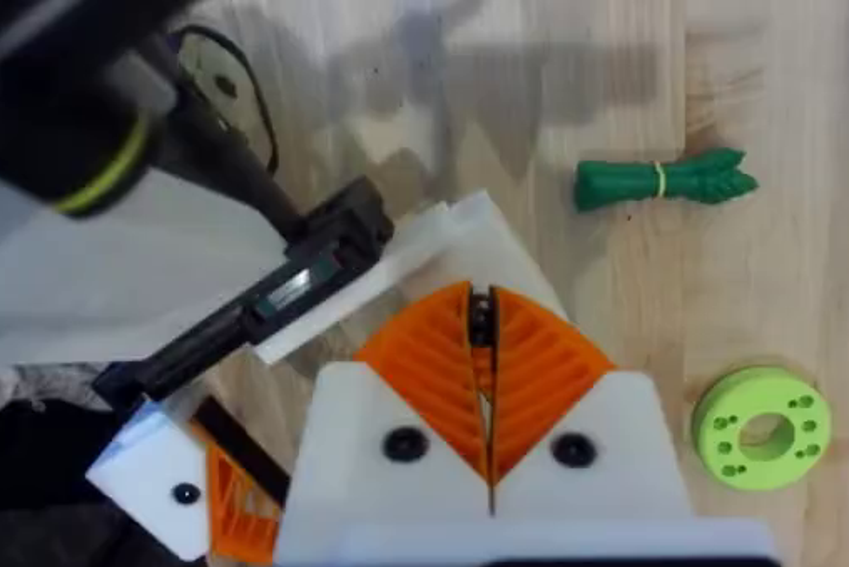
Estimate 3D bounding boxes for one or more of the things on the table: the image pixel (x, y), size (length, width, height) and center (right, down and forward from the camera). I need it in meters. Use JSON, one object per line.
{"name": "green toy asparagus bundle", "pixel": [714, 176], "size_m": [0.098, 0.029, 0.031], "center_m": [0.136, -0.061, 0.346]}
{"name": "lime green plastic disc", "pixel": [801, 435], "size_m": [0.090, 0.085, 0.021], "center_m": [0.225, 0.095, 0.395]}

